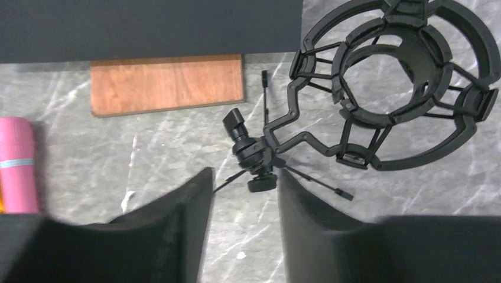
the shock mount at (362, 161) horizontal side vs hand: Right.
the shock mount at (362, 161) depth from viewpoint: 14 centimetres.
